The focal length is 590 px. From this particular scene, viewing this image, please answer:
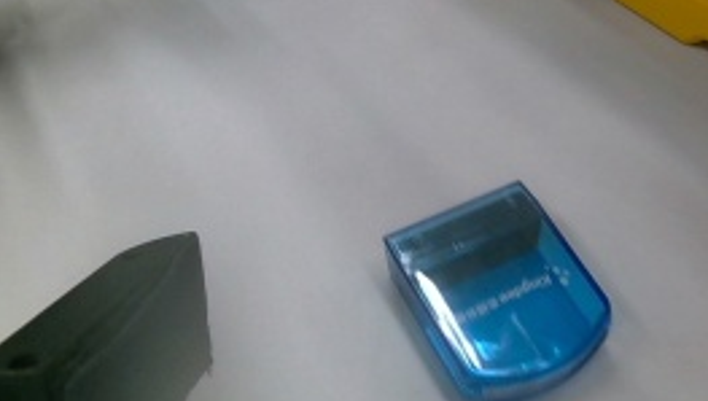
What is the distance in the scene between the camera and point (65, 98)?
293 millimetres

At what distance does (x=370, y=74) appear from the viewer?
0.271 m

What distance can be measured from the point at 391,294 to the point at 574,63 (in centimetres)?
14.1

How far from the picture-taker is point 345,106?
259 mm

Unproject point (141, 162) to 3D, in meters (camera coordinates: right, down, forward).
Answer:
(-0.087, -0.015, 0.254)

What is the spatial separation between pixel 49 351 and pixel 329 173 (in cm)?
17.2

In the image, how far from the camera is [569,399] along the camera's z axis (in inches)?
6.23

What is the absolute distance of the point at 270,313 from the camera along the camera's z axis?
195 mm

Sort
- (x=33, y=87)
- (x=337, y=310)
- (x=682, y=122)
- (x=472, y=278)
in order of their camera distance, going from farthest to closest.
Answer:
(x=33, y=87) → (x=682, y=122) → (x=337, y=310) → (x=472, y=278)

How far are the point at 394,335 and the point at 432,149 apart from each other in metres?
0.083

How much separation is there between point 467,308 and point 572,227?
0.058 m

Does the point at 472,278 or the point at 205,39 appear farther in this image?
the point at 205,39

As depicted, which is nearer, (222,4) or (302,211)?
(302,211)

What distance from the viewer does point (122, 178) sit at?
0.249 meters

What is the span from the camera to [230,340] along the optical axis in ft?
0.626

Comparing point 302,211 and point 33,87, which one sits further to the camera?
point 33,87

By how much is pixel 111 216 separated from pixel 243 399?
99 millimetres

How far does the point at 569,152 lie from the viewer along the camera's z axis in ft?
0.720

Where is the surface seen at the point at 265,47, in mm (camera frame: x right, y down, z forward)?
(-43, -76, 298)

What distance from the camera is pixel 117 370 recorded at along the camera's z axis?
0.070m

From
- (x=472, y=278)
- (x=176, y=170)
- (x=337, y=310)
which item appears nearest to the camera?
(x=472, y=278)

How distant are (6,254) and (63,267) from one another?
26 millimetres

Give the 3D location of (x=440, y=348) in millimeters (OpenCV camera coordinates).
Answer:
(25, 42, 164)
